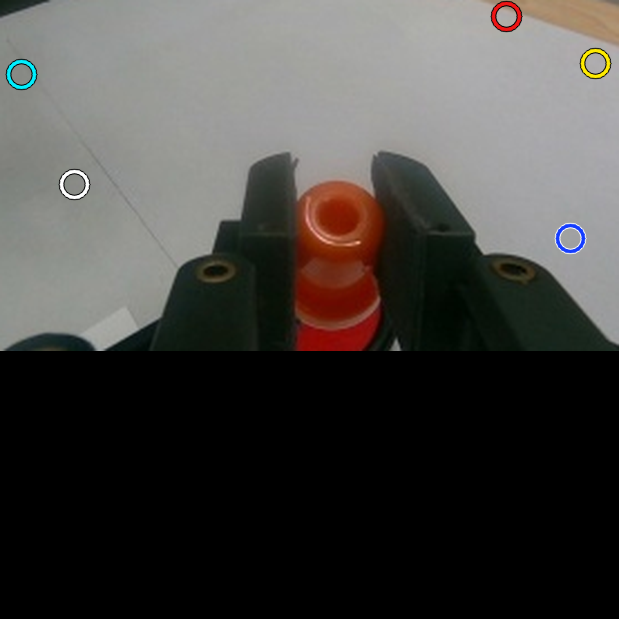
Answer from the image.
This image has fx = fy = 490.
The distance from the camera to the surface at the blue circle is 21.4 cm.
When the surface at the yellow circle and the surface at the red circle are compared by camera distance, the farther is the surface at the red circle.
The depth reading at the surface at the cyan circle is 33.8 cm.
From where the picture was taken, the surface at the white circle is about 25.6 cm away.
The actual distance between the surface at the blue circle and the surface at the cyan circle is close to 35.7 cm.
